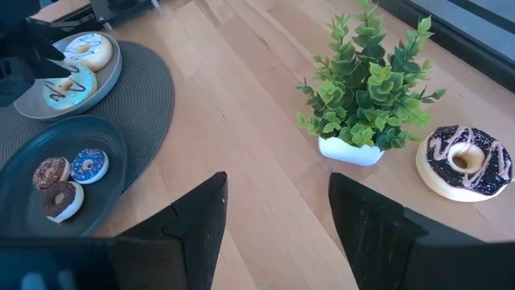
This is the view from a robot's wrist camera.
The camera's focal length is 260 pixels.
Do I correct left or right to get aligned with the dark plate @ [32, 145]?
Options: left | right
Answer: left
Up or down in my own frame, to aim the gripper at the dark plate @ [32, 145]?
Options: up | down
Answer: down
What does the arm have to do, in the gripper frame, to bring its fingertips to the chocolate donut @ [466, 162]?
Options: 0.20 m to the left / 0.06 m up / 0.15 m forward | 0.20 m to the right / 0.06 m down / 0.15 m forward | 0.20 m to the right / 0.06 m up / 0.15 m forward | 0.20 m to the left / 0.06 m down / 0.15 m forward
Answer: 0.20 m to the right / 0.06 m down / 0.15 m forward
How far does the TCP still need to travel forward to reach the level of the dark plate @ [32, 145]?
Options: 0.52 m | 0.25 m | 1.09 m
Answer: 0.25 m
